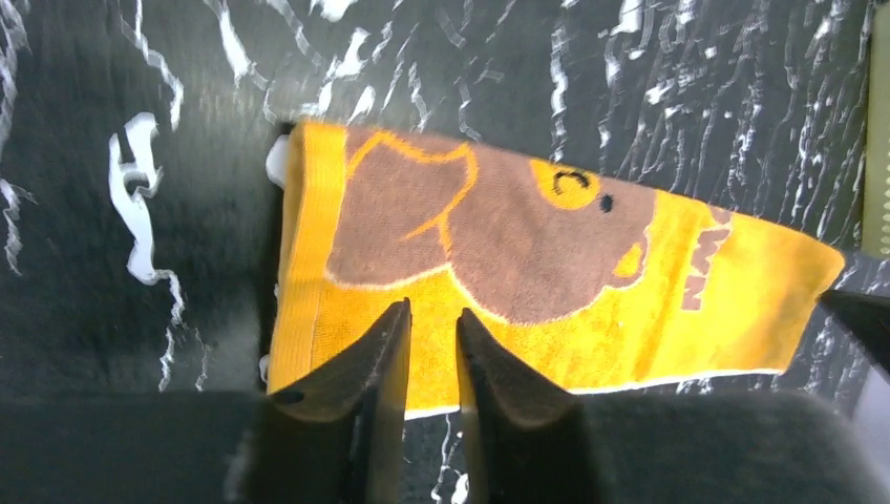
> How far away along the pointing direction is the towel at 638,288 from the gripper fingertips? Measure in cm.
8.7 centimeters
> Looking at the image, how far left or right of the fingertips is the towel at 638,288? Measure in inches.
right: 5.0 inches
